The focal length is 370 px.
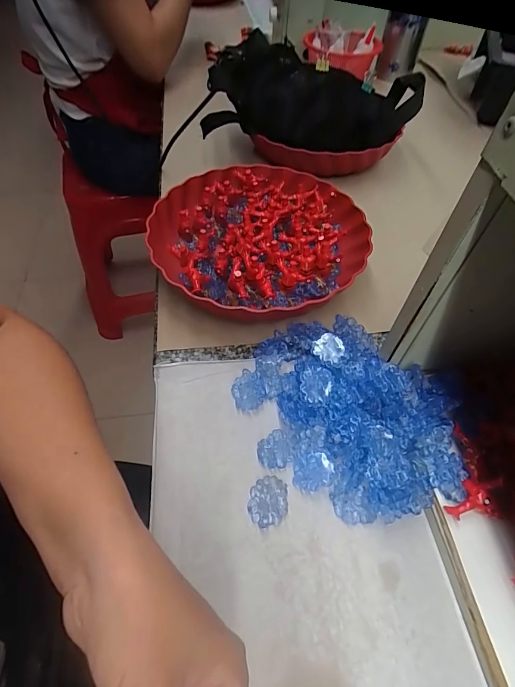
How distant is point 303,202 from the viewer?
45.0 cm

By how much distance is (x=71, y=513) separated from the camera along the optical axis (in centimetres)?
18.4

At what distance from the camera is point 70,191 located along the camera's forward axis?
1043 millimetres

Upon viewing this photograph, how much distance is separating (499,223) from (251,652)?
0.311 m

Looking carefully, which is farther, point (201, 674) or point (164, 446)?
point (164, 446)

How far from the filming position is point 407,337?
30.4 cm

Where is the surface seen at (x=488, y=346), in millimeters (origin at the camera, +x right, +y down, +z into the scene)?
(202, 3, 326)

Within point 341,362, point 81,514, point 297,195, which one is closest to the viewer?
point 81,514

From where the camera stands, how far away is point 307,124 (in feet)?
1.765

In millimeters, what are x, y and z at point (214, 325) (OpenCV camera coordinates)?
(-46, -19, 398)

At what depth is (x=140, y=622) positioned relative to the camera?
0.150 m

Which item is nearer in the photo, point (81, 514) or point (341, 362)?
point (81, 514)

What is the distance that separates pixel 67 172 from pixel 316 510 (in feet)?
3.564

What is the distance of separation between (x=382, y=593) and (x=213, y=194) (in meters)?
0.439

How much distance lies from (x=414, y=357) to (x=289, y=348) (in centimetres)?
11.5

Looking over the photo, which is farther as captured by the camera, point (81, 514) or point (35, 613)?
point (35, 613)

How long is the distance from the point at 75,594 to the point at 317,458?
0.642 ft

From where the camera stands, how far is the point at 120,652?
0.143 meters

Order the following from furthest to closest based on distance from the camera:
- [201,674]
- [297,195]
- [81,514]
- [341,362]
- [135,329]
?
[135,329] > [297,195] > [341,362] > [81,514] > [201,674]

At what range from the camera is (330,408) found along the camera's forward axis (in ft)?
1.065

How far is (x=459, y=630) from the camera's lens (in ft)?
0.842

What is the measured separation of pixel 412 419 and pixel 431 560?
0.104 meters

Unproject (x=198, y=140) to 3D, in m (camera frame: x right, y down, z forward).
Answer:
(-0.088, -0.305, 0.560)
